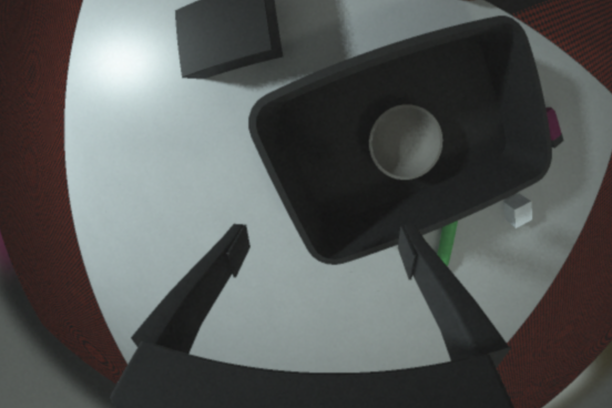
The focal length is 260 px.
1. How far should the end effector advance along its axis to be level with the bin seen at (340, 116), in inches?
5.1 in
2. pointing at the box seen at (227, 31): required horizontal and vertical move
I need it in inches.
left: 3.7 in, then up: 6.3 in
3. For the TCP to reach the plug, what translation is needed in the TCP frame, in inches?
right: 11.5 in, then up: 2.7 in, then forward: 4.3 in
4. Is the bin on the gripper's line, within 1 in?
no
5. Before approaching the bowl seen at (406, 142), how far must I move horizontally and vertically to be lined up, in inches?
right: 3.4 in, then up: 1.6 in
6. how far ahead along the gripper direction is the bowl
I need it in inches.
4.9 in
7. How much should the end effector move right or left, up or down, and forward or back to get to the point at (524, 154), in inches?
right: 8.7 in, then up: 1.5 in, then forward: 3.3 in
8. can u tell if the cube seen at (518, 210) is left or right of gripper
right
